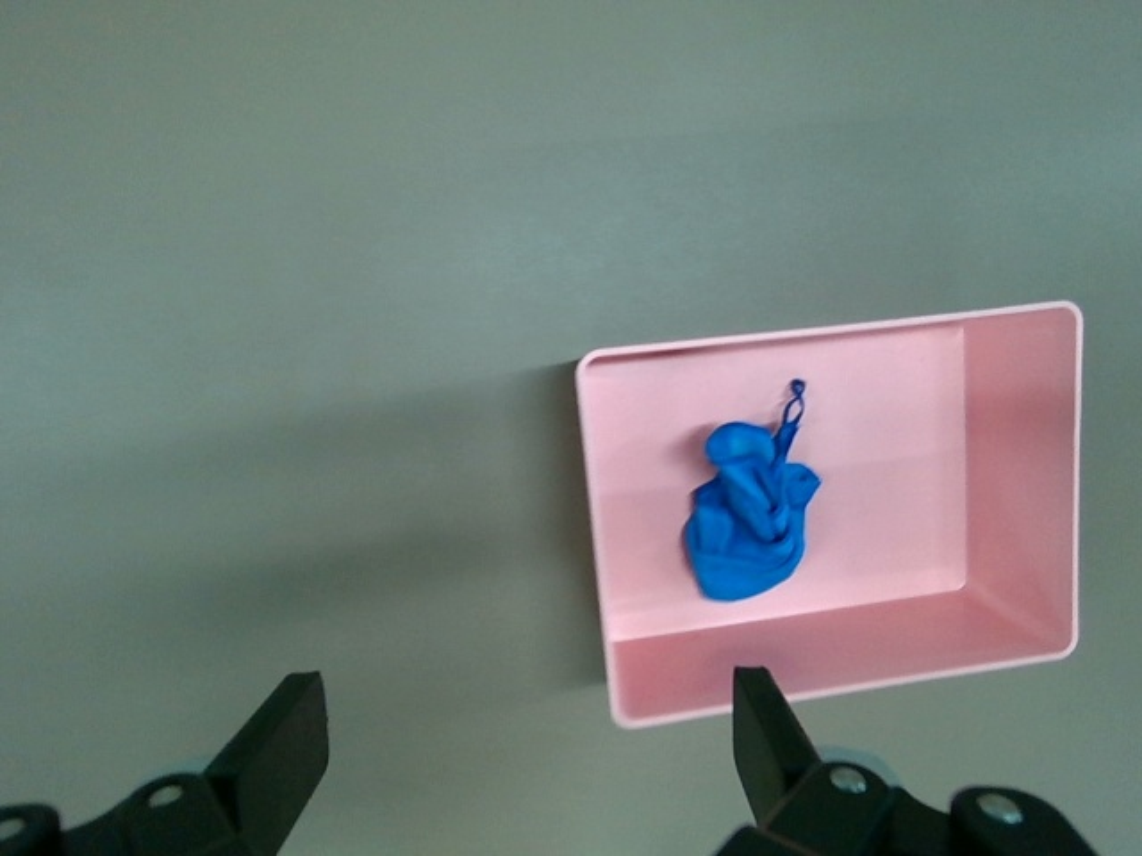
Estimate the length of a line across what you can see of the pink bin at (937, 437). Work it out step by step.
True size ≈ 25.5 cm
Edge pixels: (826, 329), (863, 688)
Size in the image = √((863 - 826)² + (688 - 329)²) = 361 px
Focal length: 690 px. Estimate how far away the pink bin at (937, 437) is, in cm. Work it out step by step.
Depth = focal length × true size / size in the image = 690 × 25.5 / 361 = 48.7 cm
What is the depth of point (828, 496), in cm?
53.4
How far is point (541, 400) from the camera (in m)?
0.50
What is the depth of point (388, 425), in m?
0.49
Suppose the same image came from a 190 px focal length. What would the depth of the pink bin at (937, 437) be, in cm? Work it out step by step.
Depth = focal length × true size / size in the image = 190 × 25.5 / 361 = 13.4 cm
